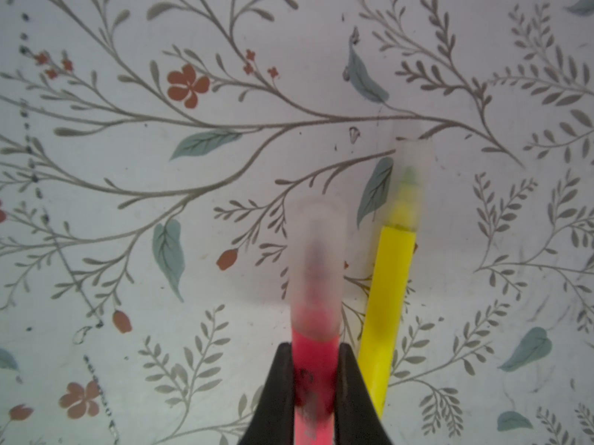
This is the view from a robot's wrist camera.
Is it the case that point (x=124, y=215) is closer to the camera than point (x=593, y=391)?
Yes

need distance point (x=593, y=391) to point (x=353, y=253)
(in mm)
Roughly 164 mm

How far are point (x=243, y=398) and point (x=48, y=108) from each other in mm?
Roughly 139 mm

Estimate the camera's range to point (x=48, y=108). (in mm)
Roughly 102 mm

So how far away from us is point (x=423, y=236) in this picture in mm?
Roughly 115 mm

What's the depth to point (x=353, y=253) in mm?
Roughly 115 mm

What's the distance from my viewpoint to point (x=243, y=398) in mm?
Roughly 121 mm

